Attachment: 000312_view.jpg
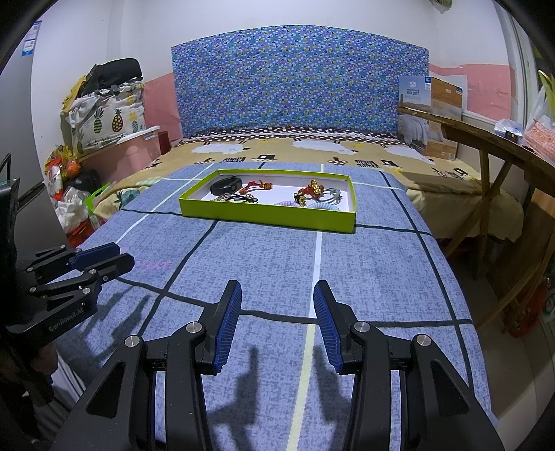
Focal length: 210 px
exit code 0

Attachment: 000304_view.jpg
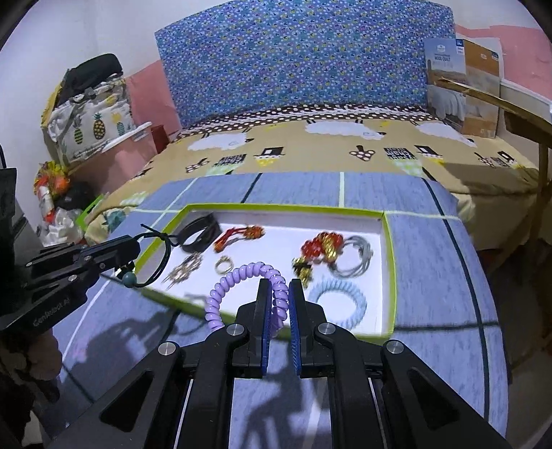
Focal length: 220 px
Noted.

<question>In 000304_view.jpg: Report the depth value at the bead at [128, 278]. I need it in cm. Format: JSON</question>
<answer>{"answer_cm": 14.5}</answer>
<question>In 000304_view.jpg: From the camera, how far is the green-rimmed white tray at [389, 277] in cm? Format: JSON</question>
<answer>{"answer_cm": 17.9}</answer>
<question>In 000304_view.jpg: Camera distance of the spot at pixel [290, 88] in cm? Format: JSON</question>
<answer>{"answer_cm": 116.2}</answer>
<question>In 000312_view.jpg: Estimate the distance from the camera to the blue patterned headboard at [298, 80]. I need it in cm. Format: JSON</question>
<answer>{"answer_cm": 119.9}</answer>
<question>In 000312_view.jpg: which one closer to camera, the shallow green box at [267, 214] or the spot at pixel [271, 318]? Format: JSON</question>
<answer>{"answer": "spot at pixel [271, 318]"}</answer>
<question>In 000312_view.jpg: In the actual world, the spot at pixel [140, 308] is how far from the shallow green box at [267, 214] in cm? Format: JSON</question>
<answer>{"answer_cm": 20.4}</answer>
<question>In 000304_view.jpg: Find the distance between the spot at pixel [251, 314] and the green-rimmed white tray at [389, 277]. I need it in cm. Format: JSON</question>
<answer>{"answer_cm": 14.6}</answer>
